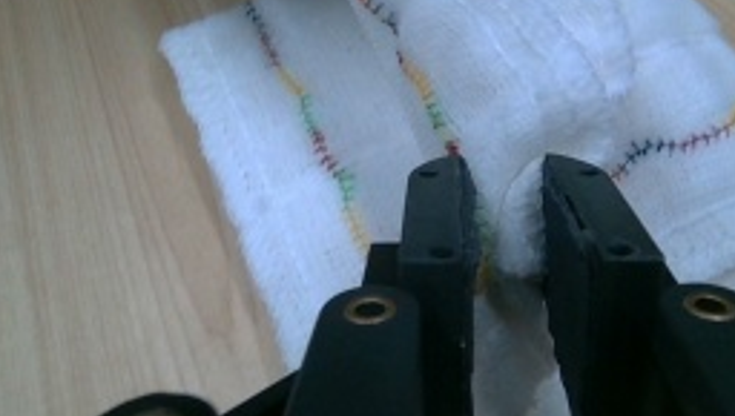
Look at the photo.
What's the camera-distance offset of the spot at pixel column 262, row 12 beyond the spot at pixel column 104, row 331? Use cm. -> 4.1 centimeters
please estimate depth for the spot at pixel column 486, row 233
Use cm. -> 10.1 centimeters
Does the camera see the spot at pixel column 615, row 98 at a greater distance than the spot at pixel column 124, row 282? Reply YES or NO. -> NO
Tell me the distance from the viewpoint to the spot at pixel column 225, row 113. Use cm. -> 17.9 centimeters
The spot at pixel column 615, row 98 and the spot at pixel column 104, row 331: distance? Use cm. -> 12.4 centimeters
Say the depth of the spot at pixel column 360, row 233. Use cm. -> 15.0 centimeters
